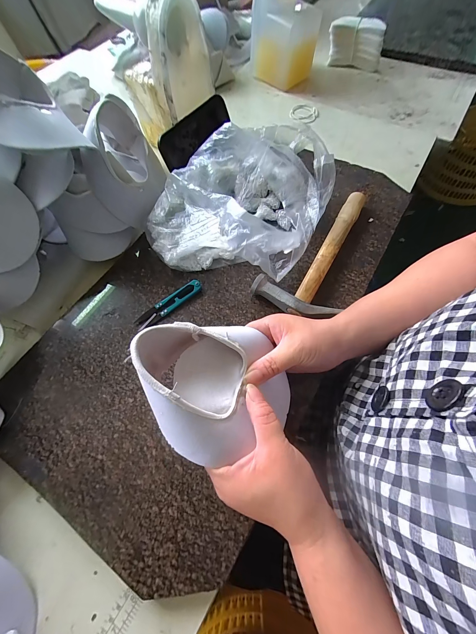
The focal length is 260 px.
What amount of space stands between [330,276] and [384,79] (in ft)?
2.326

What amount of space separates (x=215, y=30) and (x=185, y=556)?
1162 millimetres

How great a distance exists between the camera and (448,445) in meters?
0.146

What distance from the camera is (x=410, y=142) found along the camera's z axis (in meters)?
0.529

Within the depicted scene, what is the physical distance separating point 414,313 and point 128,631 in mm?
415

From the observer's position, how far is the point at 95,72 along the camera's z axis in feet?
2.588

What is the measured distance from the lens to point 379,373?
0.268 metres

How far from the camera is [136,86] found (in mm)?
432

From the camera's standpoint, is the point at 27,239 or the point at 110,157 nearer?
the point at 27,239

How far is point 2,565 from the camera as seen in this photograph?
249mm

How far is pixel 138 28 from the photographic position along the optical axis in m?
0.370

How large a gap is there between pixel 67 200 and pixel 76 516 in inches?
15.21

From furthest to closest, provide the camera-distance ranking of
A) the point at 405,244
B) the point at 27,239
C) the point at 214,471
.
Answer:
1. the point at 405,244
2. the point at 27,239
3. the point at 214,471

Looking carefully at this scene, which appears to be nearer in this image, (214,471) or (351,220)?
(214,471)

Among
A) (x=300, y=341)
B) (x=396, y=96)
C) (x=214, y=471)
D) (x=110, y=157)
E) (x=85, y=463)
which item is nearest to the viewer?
(x=214, y=471)

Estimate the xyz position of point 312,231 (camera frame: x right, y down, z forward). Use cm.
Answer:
(10.5, -12.0, 35.9)

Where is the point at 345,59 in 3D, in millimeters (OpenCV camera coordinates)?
(287, -687, 685)

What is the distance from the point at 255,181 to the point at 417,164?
1.108 ft

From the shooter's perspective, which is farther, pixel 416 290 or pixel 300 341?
pixel 416 290

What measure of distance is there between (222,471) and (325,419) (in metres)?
0.171

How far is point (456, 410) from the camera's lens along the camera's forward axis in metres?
0.148

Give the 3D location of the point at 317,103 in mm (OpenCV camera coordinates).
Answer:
(188, -503, 603)

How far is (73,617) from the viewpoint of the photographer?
243 millimetres
